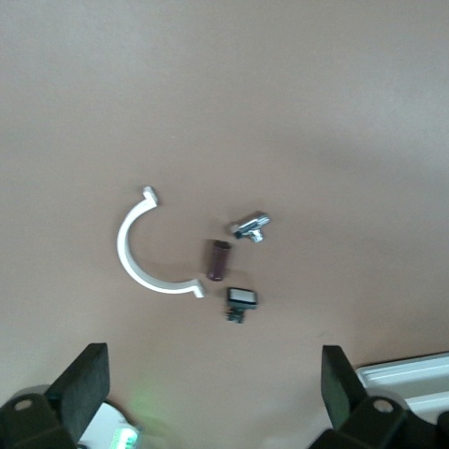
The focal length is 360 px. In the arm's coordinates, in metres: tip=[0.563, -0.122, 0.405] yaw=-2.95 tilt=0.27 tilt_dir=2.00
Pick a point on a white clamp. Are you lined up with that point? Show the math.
White clamp: pixel (136, 271)
Spot straight below the gripper: (212, 177)
Offset right in the picture ≈ -0.130 m
Offset up in the picture ≈ -0.148 m
Picture right, in the arm's axes = (cos(yaw), sin(yaw)) = (cos(-2.95), sin(-2.95)) = (-0.982, -0.190)
Picture up, in the arm's axes = (-sin(yaw), cos(yaw)) = (0.190, -0.982)
Move = offset right × picture right + offset up × picture up = -0.130 × (-0.982, -0.190) + (-0.148) × (0.190, -0.982) = (0.100, 0.170) m
New position = tip + move = (0.563, -0.122) + (0.100, 0.170) = (0.663, 0.048) m
Length of the move = √(0.100² + 0.170²) = 0.197 m
Lined up (within 0.02 m)? 0.197 ≥ 0.02, so no
